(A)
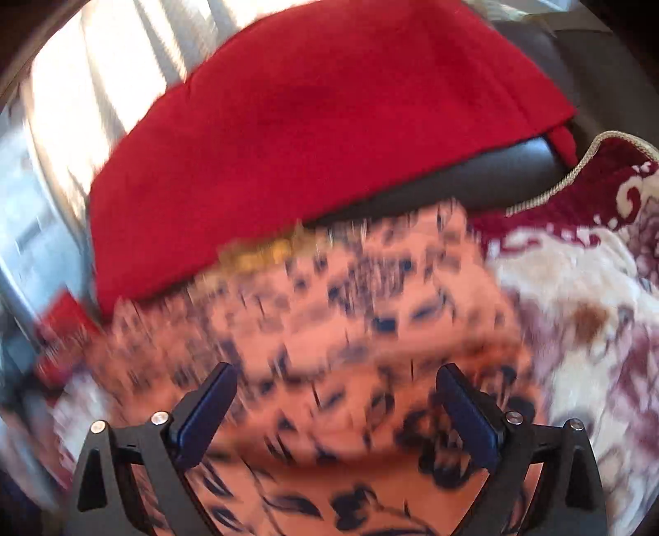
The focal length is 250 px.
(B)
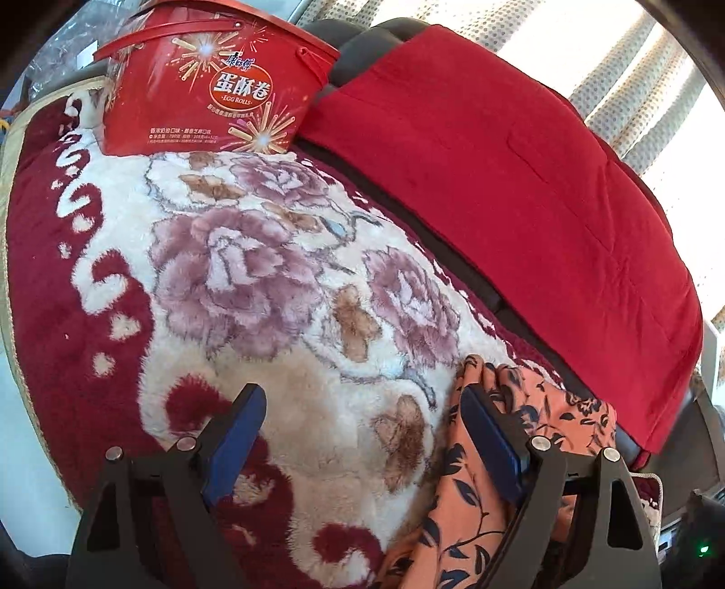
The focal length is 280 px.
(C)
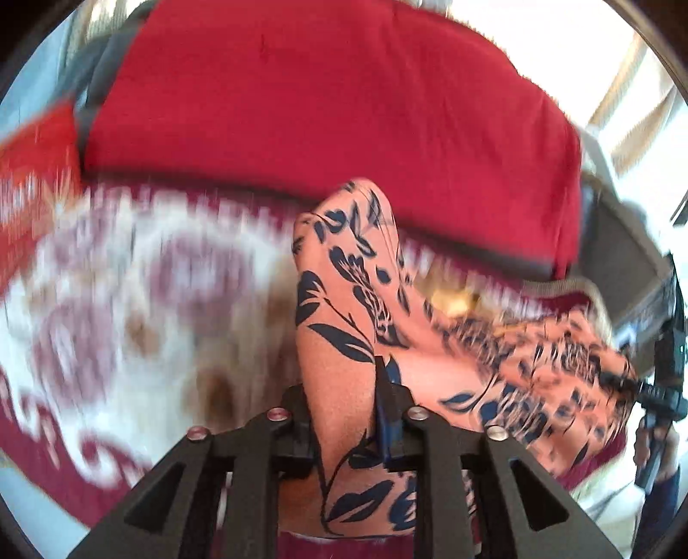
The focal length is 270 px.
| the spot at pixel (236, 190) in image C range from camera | 39 cm |
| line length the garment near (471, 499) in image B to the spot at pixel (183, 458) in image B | 17 cm |
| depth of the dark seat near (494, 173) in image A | 26 cm |
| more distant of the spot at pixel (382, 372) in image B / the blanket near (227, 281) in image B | The spot at pixel (382, 372) in image B |
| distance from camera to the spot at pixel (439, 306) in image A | 18 cm |
